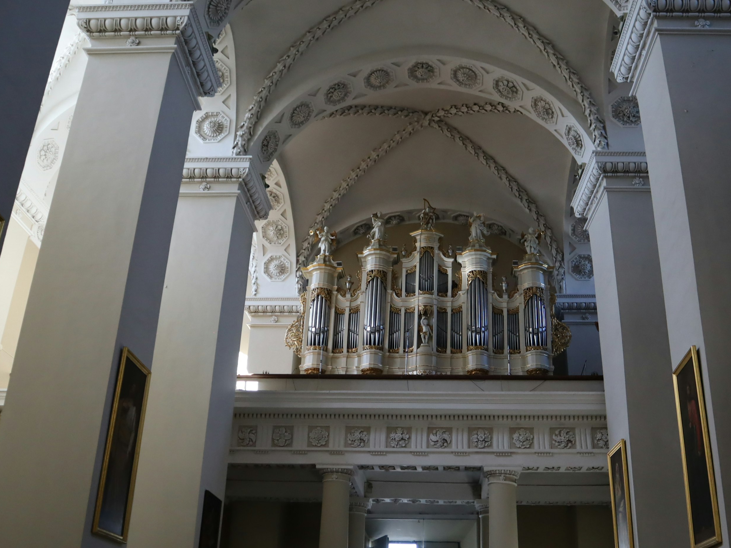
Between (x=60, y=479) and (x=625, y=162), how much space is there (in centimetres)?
748

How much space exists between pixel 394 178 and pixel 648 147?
29.6ft

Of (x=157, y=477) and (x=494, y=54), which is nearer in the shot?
(x=157, y=477)

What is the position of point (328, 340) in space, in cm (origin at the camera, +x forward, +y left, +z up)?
(1330, 61, -109)

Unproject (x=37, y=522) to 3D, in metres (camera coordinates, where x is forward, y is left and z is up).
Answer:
(5.81, 2.35, -1.79)

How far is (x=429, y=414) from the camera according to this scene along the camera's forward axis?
11078 mm

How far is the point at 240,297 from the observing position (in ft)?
35.1

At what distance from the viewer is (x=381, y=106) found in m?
14.3

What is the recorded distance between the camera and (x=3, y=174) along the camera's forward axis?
446 cm

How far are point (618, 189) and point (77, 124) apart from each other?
6.34 m

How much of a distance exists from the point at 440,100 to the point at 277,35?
411cm

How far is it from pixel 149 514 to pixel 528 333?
682 cm

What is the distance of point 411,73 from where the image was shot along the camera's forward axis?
1264 centimetres

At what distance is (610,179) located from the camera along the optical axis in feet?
33.1

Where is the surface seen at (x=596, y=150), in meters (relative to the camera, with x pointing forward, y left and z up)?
(10.22, -2.93, 1.56)

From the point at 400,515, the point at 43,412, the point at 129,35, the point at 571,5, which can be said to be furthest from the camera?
the point at 400,515

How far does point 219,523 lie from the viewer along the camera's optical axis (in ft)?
31.5

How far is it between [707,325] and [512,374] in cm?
677

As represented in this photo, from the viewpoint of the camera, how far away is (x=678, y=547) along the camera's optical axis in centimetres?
792

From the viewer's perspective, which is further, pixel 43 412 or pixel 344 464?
pixel 344 464

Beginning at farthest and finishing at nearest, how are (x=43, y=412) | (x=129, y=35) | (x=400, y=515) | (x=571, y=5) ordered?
(x=400, y=515)
(x=571, y=5)
(x=129, y=35)
(x=43, y=412)

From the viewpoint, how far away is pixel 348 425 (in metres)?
11.2

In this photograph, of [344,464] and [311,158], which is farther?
[311,158]
